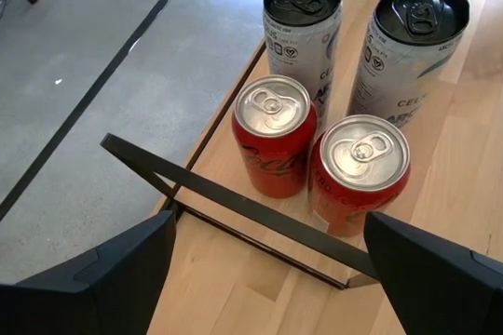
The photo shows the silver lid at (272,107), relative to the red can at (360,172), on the left.
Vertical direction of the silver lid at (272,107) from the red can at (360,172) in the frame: up
